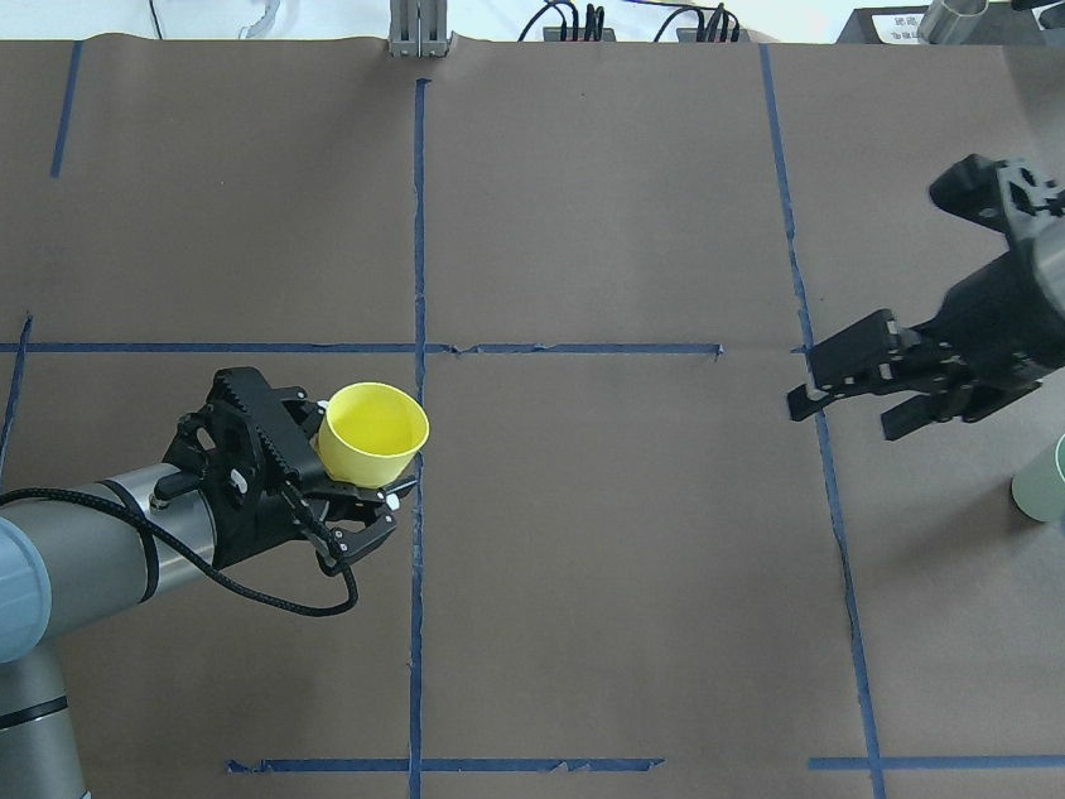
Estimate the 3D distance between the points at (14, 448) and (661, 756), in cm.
66.6
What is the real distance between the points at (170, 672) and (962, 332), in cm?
66.3
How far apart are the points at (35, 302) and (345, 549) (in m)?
0.528
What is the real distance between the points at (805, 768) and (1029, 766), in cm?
19.3
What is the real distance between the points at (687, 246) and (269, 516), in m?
0.597
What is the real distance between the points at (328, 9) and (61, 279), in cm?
56.0
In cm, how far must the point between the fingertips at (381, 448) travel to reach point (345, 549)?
11.4
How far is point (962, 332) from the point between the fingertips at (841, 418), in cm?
13.0
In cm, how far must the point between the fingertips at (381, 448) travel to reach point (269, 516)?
14.3
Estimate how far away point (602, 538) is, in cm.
82.7
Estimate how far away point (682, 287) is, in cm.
92.7
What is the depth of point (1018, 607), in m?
0.807
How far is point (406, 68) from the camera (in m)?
1.021
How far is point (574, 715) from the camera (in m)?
0.771
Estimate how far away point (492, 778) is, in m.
0.752
